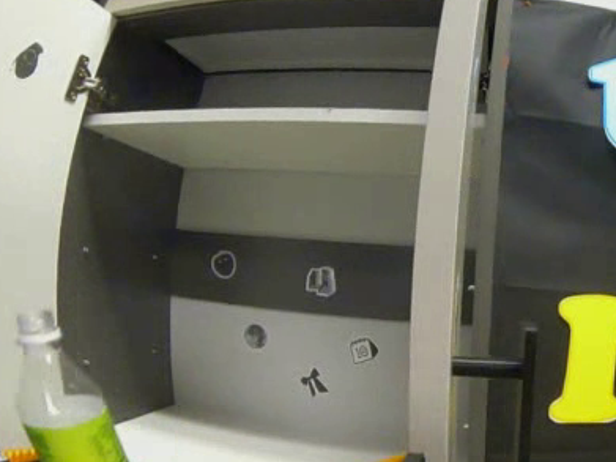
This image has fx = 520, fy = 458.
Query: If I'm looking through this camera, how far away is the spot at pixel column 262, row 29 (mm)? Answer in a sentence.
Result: The spot at pixel column 262, row 29 sits about 637 mm away.
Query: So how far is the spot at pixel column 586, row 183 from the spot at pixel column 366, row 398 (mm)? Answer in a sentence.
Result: It comes to 674 mm.
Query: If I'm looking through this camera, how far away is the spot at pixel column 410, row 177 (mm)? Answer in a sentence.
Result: It's about 780 mm away.
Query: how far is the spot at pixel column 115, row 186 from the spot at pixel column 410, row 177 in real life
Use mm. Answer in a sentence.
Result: I'd say 454 mm.
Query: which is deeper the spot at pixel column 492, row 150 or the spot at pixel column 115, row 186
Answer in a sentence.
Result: My answer is the spot at pixel column 115, row 186.
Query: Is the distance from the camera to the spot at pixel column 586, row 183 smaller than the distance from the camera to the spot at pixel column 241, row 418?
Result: No.
